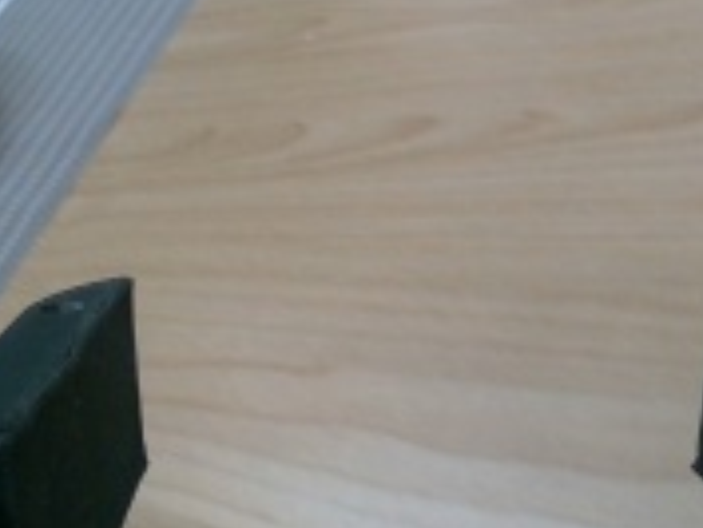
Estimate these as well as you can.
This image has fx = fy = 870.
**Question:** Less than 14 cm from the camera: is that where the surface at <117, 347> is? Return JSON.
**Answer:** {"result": true}

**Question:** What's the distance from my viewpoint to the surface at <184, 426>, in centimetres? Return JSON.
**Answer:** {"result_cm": 23.8}

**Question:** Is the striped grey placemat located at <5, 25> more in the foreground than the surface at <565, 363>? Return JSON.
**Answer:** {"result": false}

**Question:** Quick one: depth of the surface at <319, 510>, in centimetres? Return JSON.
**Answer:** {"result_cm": 20.6}

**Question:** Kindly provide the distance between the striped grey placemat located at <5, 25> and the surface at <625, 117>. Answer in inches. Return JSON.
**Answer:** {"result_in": 14.0}

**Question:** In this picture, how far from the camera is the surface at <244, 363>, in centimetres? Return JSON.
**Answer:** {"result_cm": 24.5}

